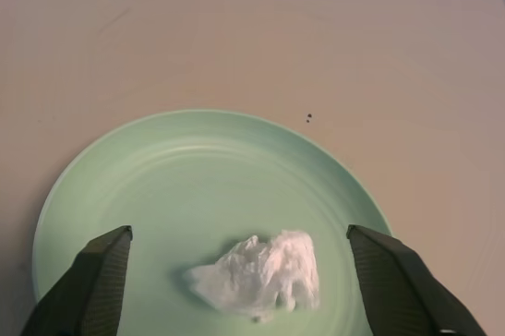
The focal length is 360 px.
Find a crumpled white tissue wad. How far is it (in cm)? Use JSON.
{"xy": [260, 272], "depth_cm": 19.2}
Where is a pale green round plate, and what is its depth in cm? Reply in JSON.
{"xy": [105, 218], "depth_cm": 20.4}
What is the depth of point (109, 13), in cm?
32.4
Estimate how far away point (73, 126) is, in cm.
25.1
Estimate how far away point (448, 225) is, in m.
0.273
